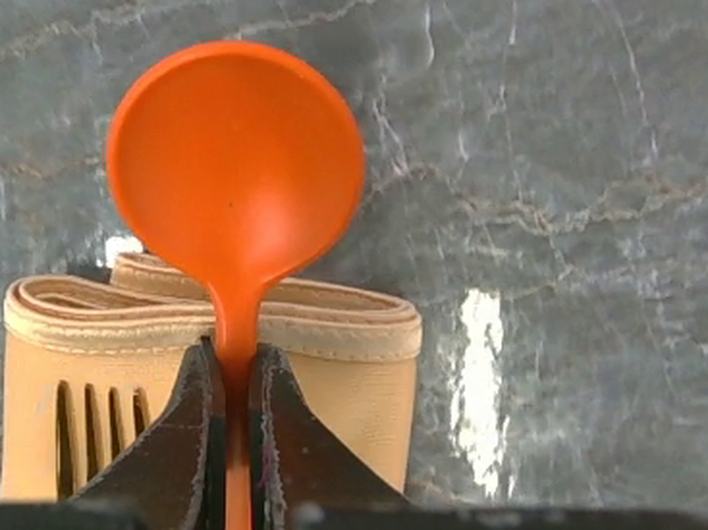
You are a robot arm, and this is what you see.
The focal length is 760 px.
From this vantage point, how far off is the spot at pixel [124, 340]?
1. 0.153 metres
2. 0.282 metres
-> 1. 0.153 metres
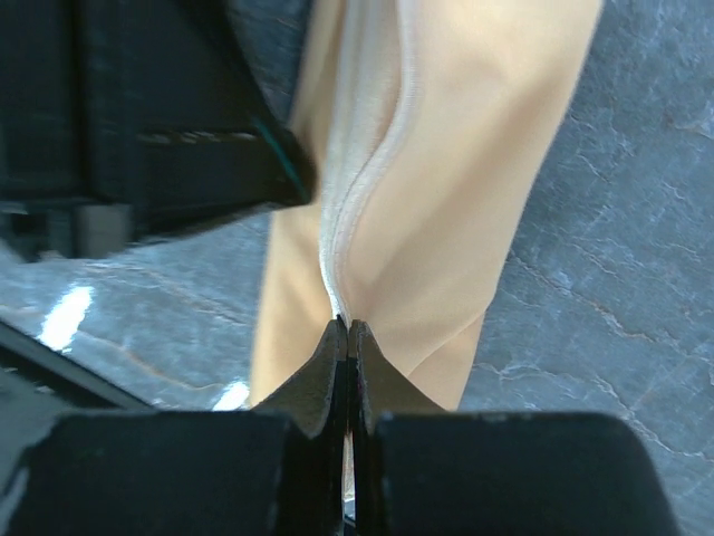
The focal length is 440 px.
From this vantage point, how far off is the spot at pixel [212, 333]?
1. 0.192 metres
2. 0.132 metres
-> 1. 0.192 metres
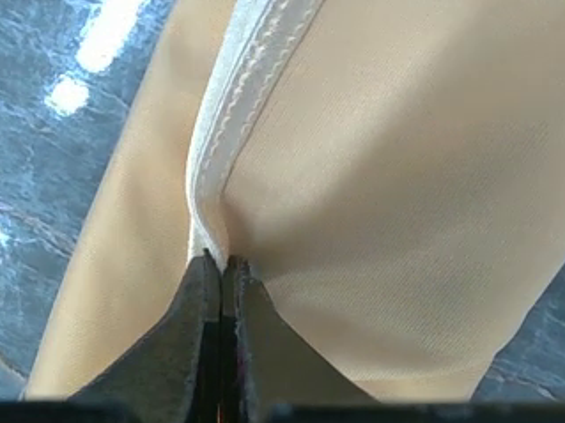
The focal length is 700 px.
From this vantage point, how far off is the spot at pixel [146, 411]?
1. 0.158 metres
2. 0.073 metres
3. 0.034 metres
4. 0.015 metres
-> 2. 0.073 metres
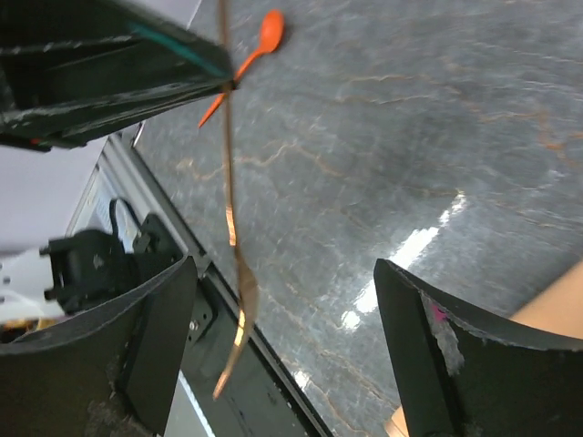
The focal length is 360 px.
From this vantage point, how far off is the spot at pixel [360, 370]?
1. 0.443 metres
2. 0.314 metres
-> 2. 0.314 metres
